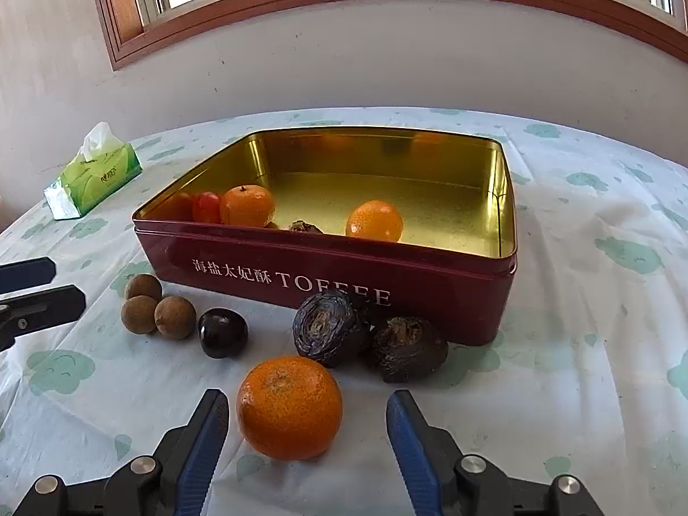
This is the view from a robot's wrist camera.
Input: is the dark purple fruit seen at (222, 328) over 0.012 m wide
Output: Yes.
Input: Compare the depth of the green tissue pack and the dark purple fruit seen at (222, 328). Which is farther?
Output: The green tissue pack.
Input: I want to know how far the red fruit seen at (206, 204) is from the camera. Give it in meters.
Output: 0.264 m.
